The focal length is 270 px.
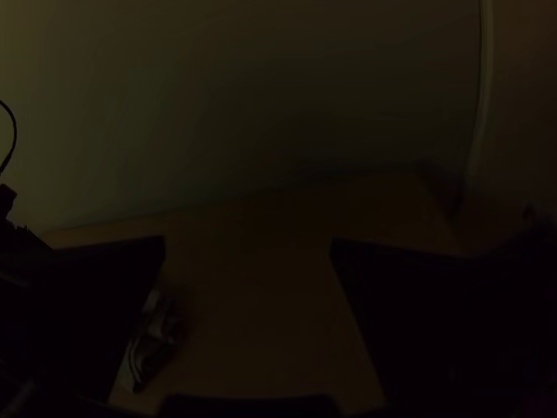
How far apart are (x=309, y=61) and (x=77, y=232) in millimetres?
798

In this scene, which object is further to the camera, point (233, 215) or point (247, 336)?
point (233, 215)

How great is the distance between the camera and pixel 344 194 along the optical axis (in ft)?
1.80

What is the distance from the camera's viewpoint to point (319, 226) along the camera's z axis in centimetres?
50.5

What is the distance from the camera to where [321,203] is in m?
0.55

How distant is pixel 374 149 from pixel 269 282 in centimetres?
37.3

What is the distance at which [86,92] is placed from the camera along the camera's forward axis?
16.29 inches

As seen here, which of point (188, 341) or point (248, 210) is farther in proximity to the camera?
point (248, 210)

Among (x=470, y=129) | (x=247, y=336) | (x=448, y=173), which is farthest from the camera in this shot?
(x=448, y=173)

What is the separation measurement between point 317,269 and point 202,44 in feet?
1.45

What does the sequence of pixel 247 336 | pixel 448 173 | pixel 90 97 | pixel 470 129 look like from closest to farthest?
pixel 247 336 → pixel 90 97 → pixel 470 129 → pixel 448 173

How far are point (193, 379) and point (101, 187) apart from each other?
1.744ft

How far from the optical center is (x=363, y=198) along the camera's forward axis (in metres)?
0.53

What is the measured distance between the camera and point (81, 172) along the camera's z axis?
1.807ft

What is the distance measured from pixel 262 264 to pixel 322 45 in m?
0.41

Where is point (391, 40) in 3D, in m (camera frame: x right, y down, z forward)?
(0.230, -0.312, 0.404)

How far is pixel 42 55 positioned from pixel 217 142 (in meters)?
0.47

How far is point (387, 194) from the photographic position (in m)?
0.52

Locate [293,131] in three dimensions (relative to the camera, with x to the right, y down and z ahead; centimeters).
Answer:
(3.3, -15.9, 53.0)

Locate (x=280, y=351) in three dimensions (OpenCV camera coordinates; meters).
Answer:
(0.008, 0.209, 0.350)

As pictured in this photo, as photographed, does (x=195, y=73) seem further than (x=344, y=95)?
No

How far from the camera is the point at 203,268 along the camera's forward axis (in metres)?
0.49

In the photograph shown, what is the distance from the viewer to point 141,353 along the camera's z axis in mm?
344
